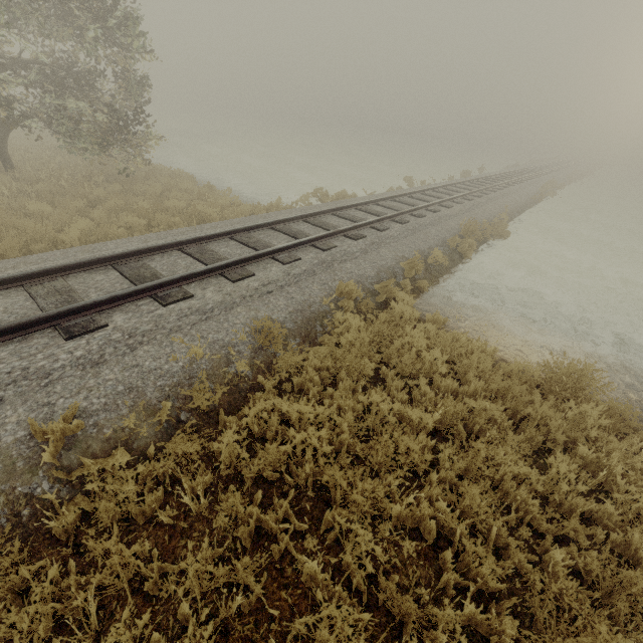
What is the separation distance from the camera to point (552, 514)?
11.9 feet

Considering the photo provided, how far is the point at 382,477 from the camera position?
3879 mm

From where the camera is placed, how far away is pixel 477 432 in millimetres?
4742

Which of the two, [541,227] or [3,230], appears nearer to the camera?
[3,230]

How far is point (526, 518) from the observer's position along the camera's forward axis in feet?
11.7

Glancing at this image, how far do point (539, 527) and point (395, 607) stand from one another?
6.82 ft

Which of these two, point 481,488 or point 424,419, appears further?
point 424,419

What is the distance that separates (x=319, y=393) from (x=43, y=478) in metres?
3.36

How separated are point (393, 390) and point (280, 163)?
79.9ft

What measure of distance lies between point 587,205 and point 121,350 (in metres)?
33.9

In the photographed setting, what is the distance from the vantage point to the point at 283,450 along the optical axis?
12.2ft

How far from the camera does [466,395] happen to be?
17.4 ft

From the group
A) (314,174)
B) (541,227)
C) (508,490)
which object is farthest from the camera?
(314,174)

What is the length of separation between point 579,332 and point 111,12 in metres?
16.0

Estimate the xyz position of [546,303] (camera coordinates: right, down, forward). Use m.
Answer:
(6.33, -0.50, 9.06)

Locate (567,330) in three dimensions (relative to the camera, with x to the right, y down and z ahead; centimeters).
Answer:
(603, 21, 789)

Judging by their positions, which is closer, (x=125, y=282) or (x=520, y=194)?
(x=125, y=282)

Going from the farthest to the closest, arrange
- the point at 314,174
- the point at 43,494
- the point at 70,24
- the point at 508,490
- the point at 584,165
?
the point at 584,165 > the point at 314,174 > the point at 70,24 > the point at 508,490 > the point at 43,494

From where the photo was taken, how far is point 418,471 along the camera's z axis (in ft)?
13.6

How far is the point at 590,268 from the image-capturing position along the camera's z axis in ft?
41.7

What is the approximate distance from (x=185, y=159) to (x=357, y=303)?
1979cm

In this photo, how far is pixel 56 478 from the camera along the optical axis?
3.31 metres
